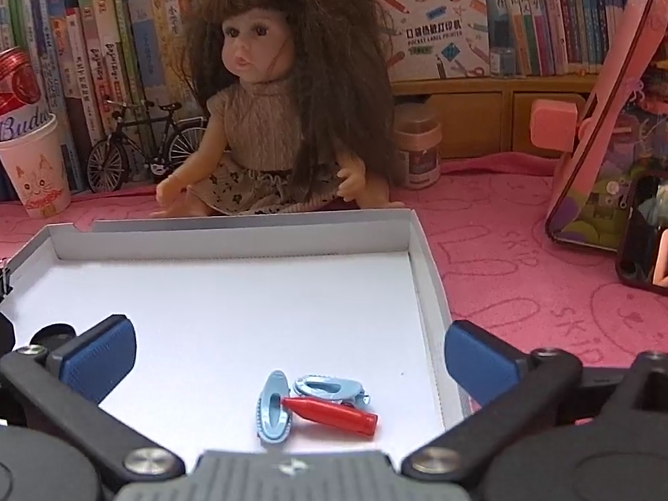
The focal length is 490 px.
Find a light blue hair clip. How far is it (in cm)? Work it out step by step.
Pixel: (334, 390)
Endpoints: (295, 380), (368, 396)
Span in the image = sqrt((368 - 295)^2 + (396 - 380)^2) = 75 px
Physical span: about 3.7 cm
Depth = focal length * physical span / span in the image = 490 * 3.7 / 75 = 24.2 cm
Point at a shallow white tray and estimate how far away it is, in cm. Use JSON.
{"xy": [225, 301], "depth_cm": 32.5}
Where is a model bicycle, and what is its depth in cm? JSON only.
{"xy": [108, 159], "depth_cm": 52.6}
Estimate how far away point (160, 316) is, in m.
0.314
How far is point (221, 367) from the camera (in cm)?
26.6
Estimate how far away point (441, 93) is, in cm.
47.7
